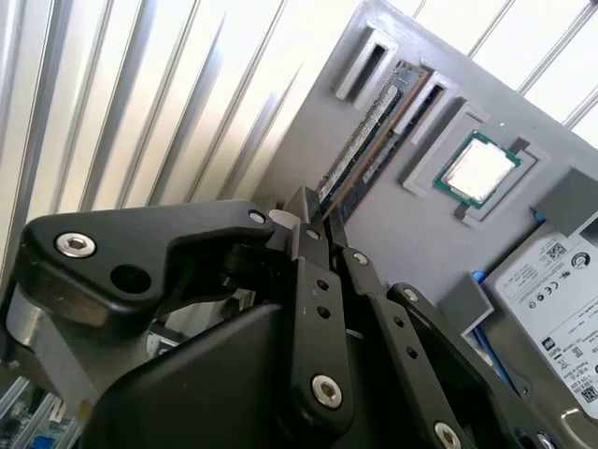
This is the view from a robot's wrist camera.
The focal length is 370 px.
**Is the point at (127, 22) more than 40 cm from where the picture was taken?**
no

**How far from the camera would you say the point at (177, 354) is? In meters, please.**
0.064 m

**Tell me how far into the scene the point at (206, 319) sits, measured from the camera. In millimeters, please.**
302 mm

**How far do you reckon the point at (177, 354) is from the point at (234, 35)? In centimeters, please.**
18.4 cm

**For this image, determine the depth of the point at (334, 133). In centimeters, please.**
21.9 cm

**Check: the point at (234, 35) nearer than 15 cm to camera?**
no

